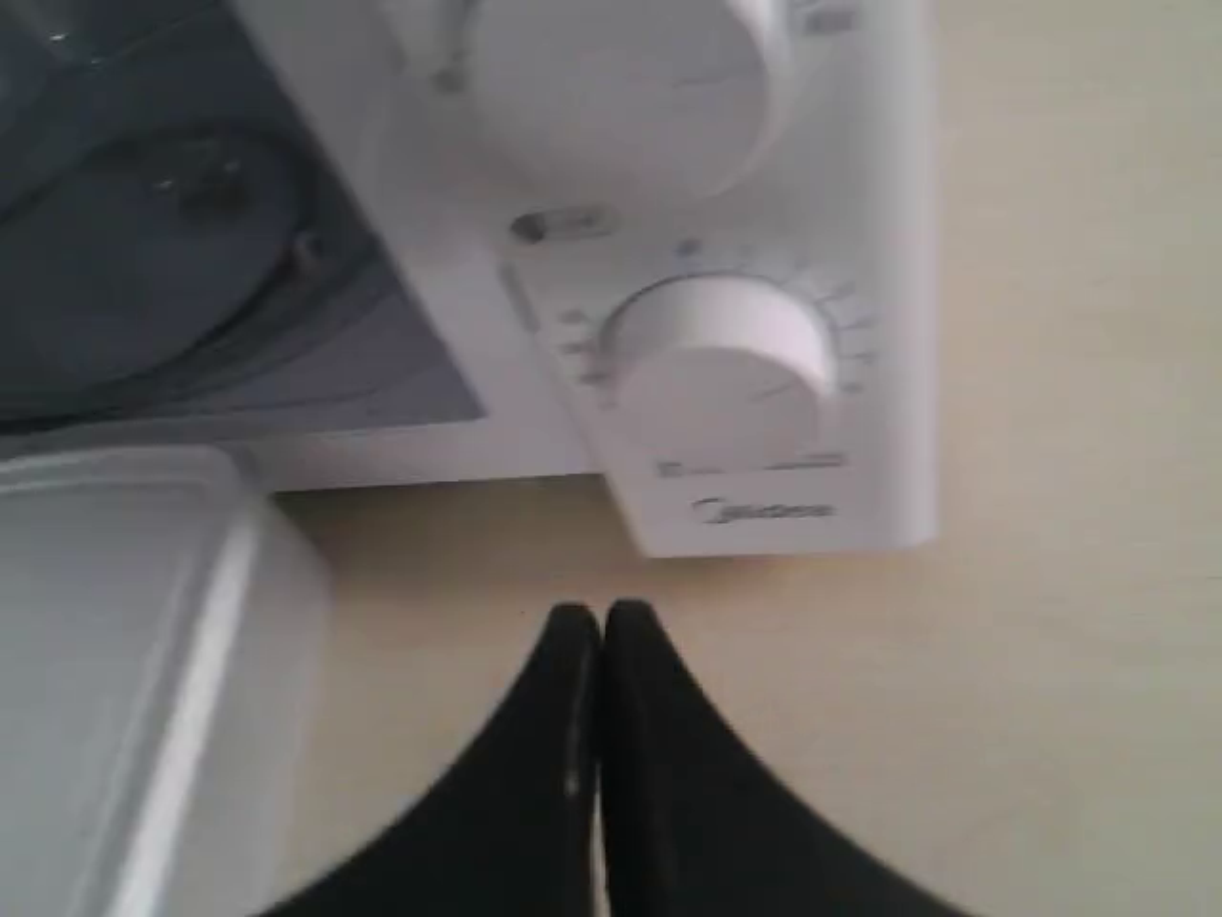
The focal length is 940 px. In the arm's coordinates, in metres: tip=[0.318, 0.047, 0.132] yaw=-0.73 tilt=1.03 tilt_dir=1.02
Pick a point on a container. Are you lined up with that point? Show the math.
Container: at (117, 652)
Going straight down, the gripper lands at: (756, 898)
Offset right in the image: about -0.165 m
Offset up in the image: about 0.060 m
Image right, in the arm's axes = (cos(yaw), sin(yaw)) = (cos(-0.73), sin(-0.73)) = (0.745, -0.667)
Image up, in the arm's axes = (-sin(yaw), cos(yaw)) = (0.667, 0.745)
Move = offset right * image right + offset up * image up = -0.165 * (0.745, -0.667) + 0.060 * (0.667, 0.745) = (-0.083, 0.155) m
Target = tip + move = (0.318, 0.047) + (-0.083, 0.155) = (0.235, 0.202) m
Length of the move = sqrt((-0.083)^2 + 0.155^2) = 0.176 m
Lined up (within 0.02 m)? 0.176 >= 0.02, so no
